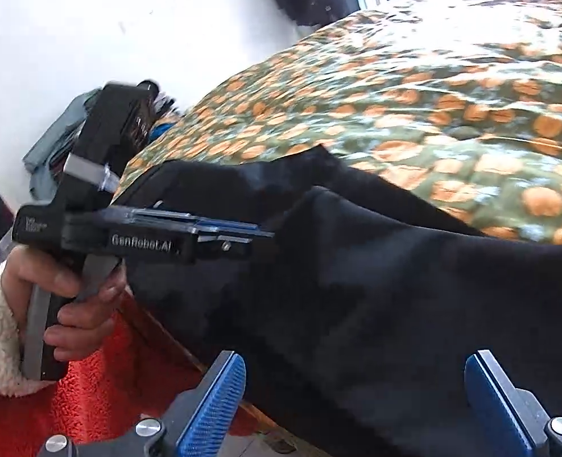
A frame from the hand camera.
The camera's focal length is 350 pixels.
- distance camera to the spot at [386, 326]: 0.162 meters.
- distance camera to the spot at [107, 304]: 0.212 meters.
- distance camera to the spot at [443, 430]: 0.113 meters.
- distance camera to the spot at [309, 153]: 0.311 meters.
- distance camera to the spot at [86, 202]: 0.178 meters.
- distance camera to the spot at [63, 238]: 0.174 meters.
